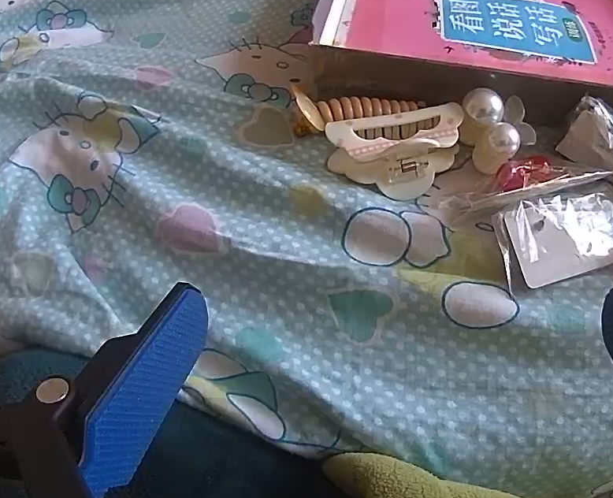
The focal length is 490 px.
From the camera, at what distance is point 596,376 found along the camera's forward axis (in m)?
0.193

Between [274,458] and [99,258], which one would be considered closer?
[274,458]

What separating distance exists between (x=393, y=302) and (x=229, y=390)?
84 mm

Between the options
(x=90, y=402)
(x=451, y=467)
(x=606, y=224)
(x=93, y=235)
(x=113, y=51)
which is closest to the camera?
(x=90, y=402)

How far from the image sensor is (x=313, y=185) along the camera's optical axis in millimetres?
238

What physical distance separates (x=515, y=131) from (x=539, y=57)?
0.110 metres

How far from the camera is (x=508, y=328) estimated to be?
20.2 centimetres

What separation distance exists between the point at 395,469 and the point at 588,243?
0.144 metres

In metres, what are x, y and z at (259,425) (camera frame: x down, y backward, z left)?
(0.078, -0.205, 0.023)

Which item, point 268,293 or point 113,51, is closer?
point 268,293

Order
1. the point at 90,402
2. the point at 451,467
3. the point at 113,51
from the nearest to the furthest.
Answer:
the point at 90,402 < the point at 451,467 < the point at 113,51

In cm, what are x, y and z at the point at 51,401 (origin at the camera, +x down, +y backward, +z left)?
(2.8, -7.4, 4.5)

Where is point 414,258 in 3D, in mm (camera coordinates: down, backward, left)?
(5, -226, -51)

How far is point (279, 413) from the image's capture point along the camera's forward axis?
0.680 feet

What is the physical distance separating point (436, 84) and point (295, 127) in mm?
83

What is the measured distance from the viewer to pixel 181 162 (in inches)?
10.07

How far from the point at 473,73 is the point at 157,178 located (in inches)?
7.09

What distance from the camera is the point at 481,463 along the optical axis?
0.192m

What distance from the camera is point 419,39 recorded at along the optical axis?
1.006ft

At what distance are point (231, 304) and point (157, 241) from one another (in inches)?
1.96

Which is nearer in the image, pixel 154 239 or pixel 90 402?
pixel 90 402

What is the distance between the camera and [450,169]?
256mm

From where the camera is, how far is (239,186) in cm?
24.5
